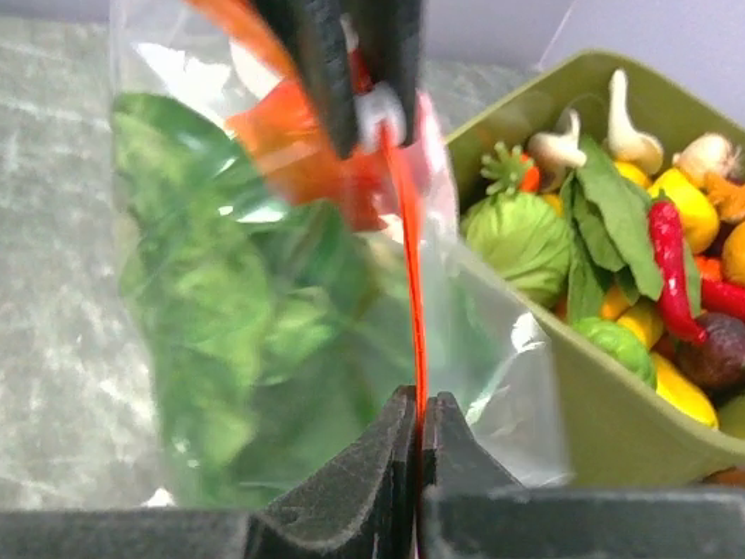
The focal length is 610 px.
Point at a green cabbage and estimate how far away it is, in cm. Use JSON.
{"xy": [518, 235], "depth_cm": 43.6}
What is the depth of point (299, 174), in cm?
15.9
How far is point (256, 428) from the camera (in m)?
0.164
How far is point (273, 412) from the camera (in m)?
0.163
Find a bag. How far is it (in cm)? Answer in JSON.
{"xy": [264, 281], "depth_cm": 16.1}
